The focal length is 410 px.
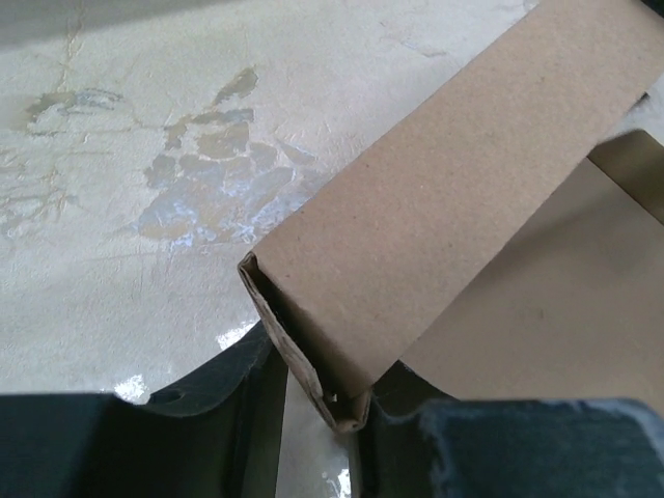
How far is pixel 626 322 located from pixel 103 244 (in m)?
0.262

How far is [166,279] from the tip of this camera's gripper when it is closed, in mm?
81

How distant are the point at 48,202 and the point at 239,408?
0.566 feet

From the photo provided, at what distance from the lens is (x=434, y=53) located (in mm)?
268

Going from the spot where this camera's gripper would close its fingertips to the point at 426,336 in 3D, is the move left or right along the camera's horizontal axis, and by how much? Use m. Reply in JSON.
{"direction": "right", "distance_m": 0.051}

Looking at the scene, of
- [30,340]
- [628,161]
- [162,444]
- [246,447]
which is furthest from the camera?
[628,161]

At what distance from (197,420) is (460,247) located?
6.5cm

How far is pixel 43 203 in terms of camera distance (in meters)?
0.186

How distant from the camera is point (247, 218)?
0.203 meters

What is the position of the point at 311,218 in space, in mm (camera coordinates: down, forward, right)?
(-8, 93, -6)

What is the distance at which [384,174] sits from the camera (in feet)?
0.319

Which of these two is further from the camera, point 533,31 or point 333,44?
point 333,44

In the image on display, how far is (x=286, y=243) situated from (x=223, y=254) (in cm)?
11.3

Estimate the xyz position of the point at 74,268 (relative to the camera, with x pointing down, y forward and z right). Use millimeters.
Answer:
(7, 179, -118)

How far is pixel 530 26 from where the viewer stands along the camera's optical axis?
4.54 inches

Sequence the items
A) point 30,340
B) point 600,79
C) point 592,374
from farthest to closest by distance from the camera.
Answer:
point 592,374 > point 30,340 > point 600,79

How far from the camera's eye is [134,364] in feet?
0.562

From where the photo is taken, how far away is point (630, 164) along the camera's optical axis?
231 millimetres

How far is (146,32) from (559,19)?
215 mm

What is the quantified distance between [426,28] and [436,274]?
0.247 metres

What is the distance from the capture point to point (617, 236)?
0.729ft

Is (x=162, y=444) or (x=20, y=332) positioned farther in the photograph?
(x=20, y=332)

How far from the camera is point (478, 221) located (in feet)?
0.311

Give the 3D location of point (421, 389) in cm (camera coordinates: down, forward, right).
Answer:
(2.7, 7.9, 1.6)

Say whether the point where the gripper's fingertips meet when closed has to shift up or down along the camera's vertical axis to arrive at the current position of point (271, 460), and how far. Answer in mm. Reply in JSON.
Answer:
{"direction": "down", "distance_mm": 31}

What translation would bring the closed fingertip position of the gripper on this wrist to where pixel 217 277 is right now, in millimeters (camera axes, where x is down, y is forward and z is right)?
(-13, 42, -49)

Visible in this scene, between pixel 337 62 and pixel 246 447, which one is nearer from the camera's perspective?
pixel 246 447
